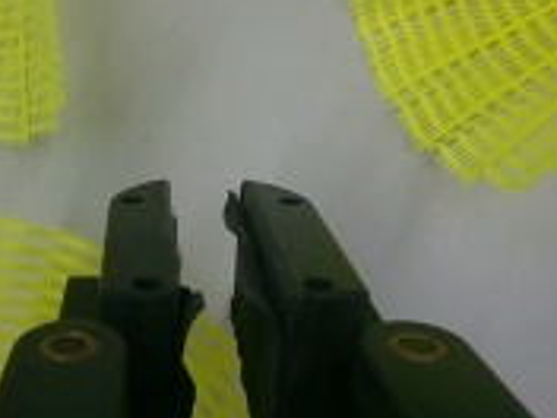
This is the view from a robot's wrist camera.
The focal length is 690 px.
Estimate how far from the lens the surface at column 112, row 334 is. Answer in cm. Answer in a sentence. The depth is 7.6 cm.
Estimate how far from the lens the surface at column 115, row 318 is. Answer in cm. Answer in a sentence. The depth is 7.9 cm.
Estimate how far from the lens the surface at column 58, row 248 is. Answer in cm. Answer in a sentence. The depth is 13.2 cm.
